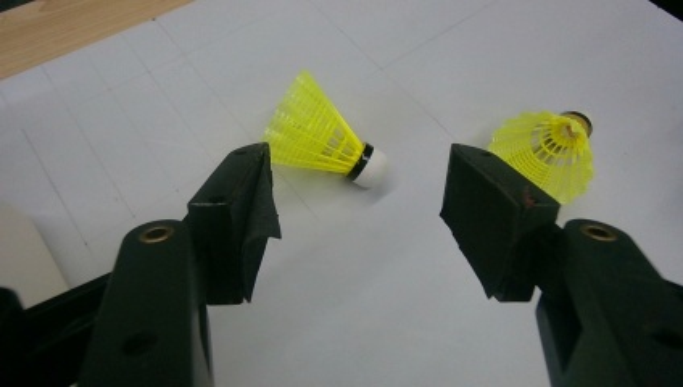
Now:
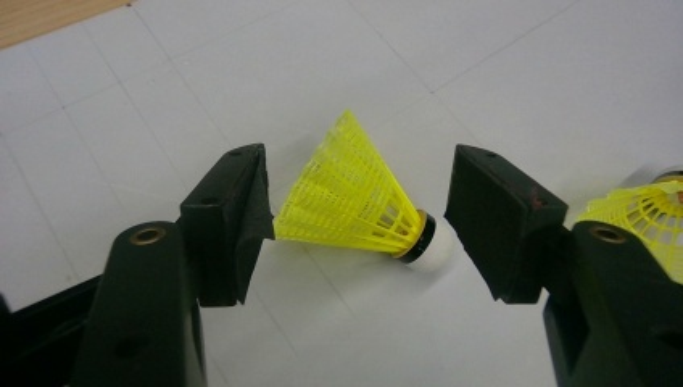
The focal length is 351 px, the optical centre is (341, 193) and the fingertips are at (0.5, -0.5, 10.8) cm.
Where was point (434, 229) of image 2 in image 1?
[371, 152]
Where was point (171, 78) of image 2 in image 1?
[185, 66]
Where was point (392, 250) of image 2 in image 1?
[339, 171]
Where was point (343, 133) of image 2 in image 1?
[303, 84]
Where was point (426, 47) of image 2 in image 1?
[376, 37]
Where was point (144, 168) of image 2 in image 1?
[167, 127]
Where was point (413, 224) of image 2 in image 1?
[355, 148]
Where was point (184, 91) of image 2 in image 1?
[194, 75]
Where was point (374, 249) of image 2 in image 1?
[325, 170]
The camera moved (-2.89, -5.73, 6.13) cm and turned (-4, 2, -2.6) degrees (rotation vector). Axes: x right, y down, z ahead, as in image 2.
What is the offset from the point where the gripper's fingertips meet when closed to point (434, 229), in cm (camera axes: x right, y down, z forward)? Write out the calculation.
Same point in image 1: (371, 152)
Lens distortion: small
Without the rotation = (371, 152) rotated by (4, -2, 2.6) degrees = (361, 128)
Parallax in y = 128 − 229 = -101 px
Pixels from centre = 128 − 193 = -65 px
Depth = (focal length × move down − pixels from centre × move ahead) / parallax = (351 × (-5.73) − (-65) × 6.13) / (-101) = (-2011.23 − (-398.45)) / (-101) = -1612.78 / (-101) = 16.0 cm
Right of the camera = (x − centre x) × depth / focal length = (434 − 341) × 16.0 / 351 = 4.2 cm
Down from the camera = (y − centre y) × depth / focal length = (229 − 193) × 16.0 / 351 = 1.6 cm
Offset = (right, down, depth) − fingertips = (4.2, 1.6, 16.0) − (0.5, -0.5, 10.8) = (3.7, 2.1, 5.2) cm
Between the fingers? no
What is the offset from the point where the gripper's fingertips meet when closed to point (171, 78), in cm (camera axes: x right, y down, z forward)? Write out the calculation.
Same point in image 1: (185, 66)
Lens distortion: small
Without the rotation = (185, 66) rotated by (4, -2, 2.6) degrees = (172, 27)
Parallax in y = 27 − 78 = -51 px
Pixels from centre = 27 − 193 = -166 px
Depth = (focal length × move down − pixels from centre × move ahead) / parallax = (351 × (-5.73) − (-166) × 6.13) / (-51) = (-2011.23 − (-1017.58)) / (-51) = -993.65 / (-51) = 19.5 cm
Right of the camera ≈ -9.5 cm
Down from the camera ≈ -6.5 cm
Offset = (right, down, depth) − fingertips = (-9.5, -6.5, 19.5) − (0.5, -0.5, 10.8) = (-10.0, -6.0, 8.7) cm
Between the fingers? no
